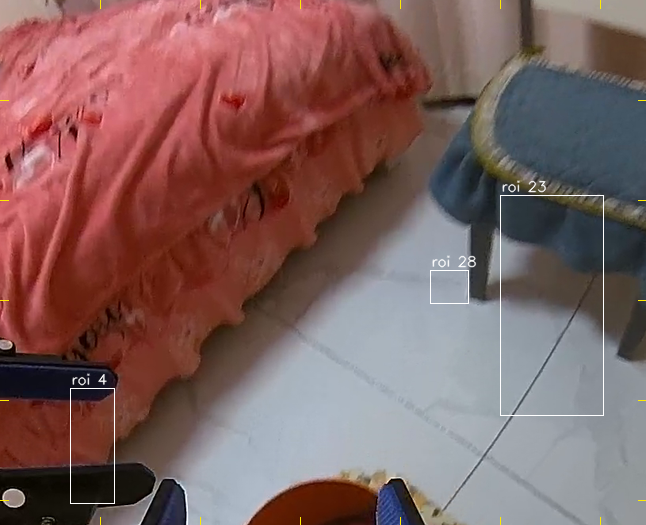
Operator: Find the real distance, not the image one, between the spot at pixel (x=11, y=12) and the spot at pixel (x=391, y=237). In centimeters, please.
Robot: About 244 cm, straight-line.
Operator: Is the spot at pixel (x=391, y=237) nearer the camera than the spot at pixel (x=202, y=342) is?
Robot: no
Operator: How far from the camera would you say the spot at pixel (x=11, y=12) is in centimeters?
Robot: Estimated at 205 cm.
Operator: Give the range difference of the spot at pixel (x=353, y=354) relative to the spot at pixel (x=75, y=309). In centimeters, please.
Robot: It's 30 cm deeper.
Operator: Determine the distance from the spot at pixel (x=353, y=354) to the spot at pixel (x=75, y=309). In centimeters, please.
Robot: Somewhere around 57 cm.
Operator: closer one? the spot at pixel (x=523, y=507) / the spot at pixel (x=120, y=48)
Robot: The spot at pixel (x=523, y=507), I think.
